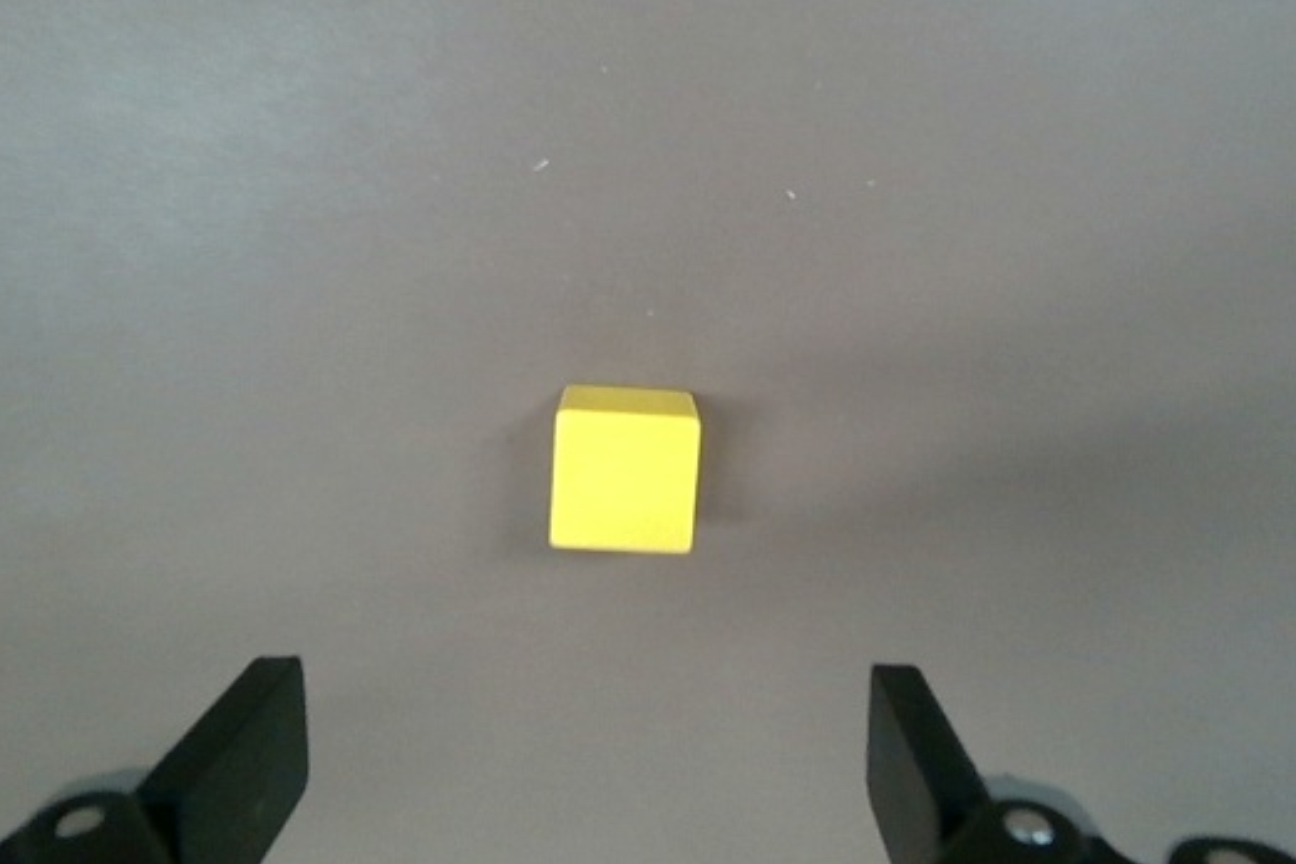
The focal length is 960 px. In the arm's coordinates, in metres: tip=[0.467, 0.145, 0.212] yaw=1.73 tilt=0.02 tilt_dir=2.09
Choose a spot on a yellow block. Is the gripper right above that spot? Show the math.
Yellow block: at (621, 440)
Going straight down, the gripper lands at: (613, 462)
Gap right in the picture ≈ 0.003 m
Gap up in the picture ≈ 0.007 m
Picture right, in the arm's axes = (cos(yaw), sin(yaw)) = (cos(1.73), sin(1.73)) = (-0.159, 0.987)
Picture up, in the arm's axes = (-sin(yaw), cos(yaw)) = (-0.987, -0.159)
Move = gap right × picture right + gap up × picture up = 0.003 × (-0.159, 0.987) + 0.007 × (-0.987, -0.159) = (-0.007, 0.002) m
Goal = tip + move = (0.467, 0.145) + (-0.007, 0.002) = (0.460, 0.147) m
Distance to move = √((-0.007)² + 0.002²) = 0.007 m
Lined up (within 0.02 m)? 0.007 < 0.02, so yes
